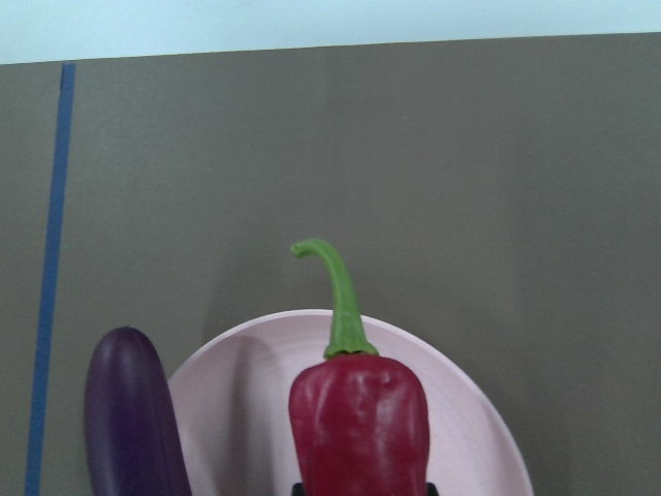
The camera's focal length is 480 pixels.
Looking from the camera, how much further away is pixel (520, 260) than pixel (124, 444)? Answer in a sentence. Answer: The distance from the camera to pixel (520, 260) exceeds that to pixel (124, 444) by 44 millimetres.
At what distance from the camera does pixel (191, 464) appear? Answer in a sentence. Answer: Measured from the camera, pixel (191, 464) is 258 millimetres away.
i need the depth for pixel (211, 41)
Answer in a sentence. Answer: Seen from the camera, pixel (211, 41) lies at a depth of 301 millimetres.
